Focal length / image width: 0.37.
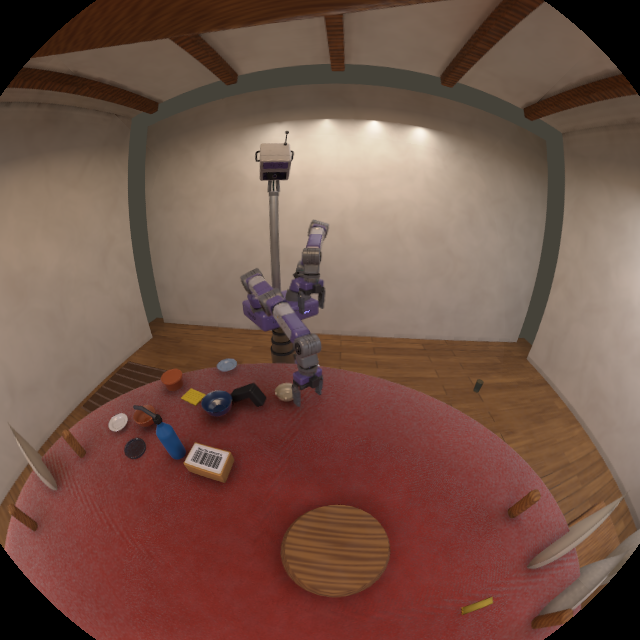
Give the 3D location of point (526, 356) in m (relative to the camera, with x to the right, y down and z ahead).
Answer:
(2.813, 0.497, 2.308)

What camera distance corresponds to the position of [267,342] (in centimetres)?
269.0

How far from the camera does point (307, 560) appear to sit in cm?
31.1

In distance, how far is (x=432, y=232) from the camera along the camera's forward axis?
224.0 cm

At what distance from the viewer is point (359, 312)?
273.2cm

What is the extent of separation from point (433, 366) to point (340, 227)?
176.9 cm

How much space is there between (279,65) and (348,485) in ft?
9.506

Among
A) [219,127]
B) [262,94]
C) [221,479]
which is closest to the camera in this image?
[221,479]

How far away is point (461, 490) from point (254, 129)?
3.173 metres

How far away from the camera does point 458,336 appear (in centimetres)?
272.8

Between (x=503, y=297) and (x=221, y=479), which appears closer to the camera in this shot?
(x=221, y=479)

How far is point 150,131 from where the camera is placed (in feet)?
6.100

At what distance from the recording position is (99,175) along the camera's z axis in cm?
134.7

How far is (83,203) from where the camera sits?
1.270m

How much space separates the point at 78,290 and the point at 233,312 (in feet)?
6.405

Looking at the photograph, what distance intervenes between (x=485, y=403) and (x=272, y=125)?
3515mm

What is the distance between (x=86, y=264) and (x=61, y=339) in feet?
2.602

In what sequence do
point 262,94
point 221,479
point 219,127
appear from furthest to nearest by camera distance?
point 219,127 > point 262,94 > point 221,479

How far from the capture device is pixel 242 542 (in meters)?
0.370

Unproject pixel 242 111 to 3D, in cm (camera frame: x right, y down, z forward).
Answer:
(-87.2, -234.7, 180.8)

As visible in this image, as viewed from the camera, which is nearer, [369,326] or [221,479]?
[221,479]

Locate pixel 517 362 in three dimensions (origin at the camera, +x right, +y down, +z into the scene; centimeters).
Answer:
(250.3, 53.9, 221.1)

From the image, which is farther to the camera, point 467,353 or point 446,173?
point 467,353
